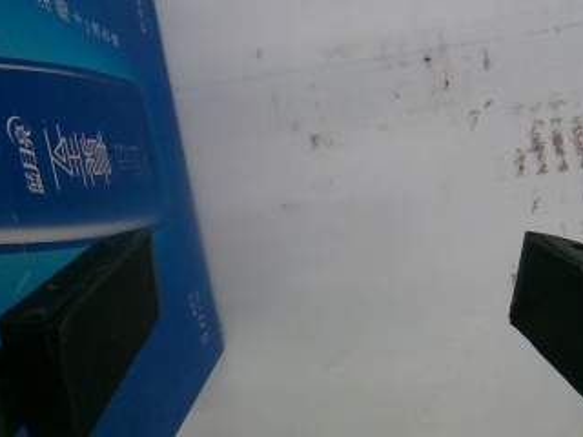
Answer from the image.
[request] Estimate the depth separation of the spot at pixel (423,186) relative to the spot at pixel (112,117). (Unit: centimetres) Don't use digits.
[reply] seven centimetres
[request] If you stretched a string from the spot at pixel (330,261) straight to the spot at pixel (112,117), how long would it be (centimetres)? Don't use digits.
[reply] fourteen centimetres
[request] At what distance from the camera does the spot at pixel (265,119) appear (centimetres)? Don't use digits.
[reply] twenty-three centimetres
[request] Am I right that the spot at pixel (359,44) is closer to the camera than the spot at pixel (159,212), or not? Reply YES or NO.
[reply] NO
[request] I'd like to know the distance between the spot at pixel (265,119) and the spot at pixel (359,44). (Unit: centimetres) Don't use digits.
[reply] seven centimetres
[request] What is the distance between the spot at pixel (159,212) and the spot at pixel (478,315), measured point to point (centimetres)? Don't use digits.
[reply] twenty centimetres
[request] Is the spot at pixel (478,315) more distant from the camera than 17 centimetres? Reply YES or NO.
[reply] YES
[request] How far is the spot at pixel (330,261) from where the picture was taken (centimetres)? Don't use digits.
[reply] twenty-four centimetres
